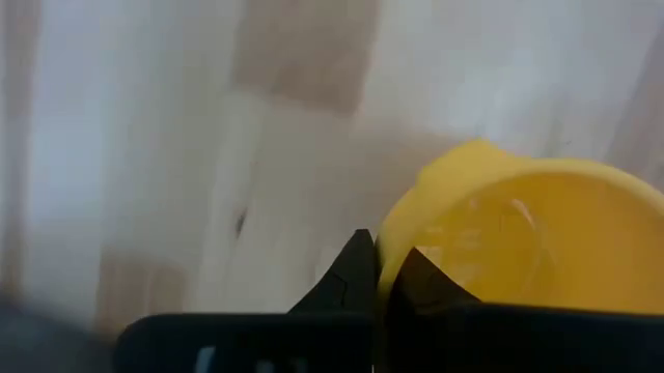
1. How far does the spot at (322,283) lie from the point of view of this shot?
about 2.7 in
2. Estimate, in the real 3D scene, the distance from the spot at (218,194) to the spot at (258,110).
about 1.4 in
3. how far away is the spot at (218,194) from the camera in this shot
about 5.1 in
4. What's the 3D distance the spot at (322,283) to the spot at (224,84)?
about 3.4 in
